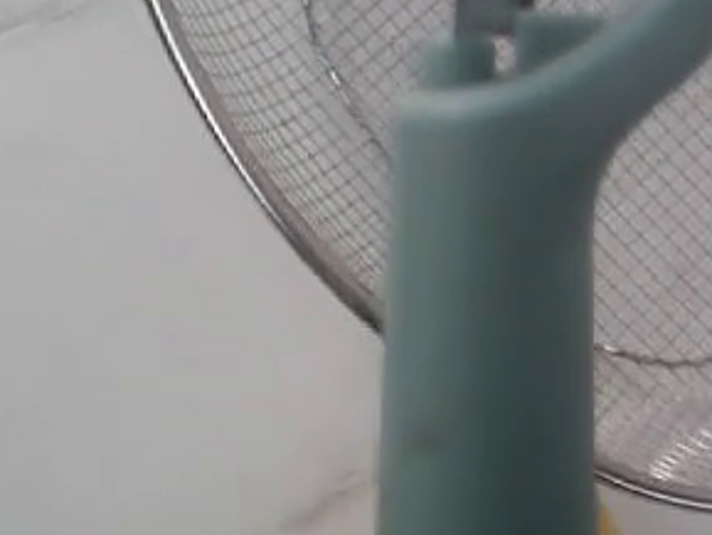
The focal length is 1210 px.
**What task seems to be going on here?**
Unclear, possibly handling a kitchen tool

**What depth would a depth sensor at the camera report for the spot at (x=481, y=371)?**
approximately 9.8 centimetres

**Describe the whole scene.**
A smooth, blue-green object shaped like a handle stands close to the camera, with an arm curving off towards the upper right. Behind it is a round wire mesh basket or strainer with a shiny metal rim. They are over a pale surface with faint grey veins, and a bit of something yellow shows near the bottom.

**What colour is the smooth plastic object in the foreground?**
Muted blue-green

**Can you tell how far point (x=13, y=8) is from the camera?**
approximately 40.5 centimetres

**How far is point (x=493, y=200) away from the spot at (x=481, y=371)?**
approximately 1.4 centimetres

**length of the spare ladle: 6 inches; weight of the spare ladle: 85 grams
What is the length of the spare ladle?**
6 inches

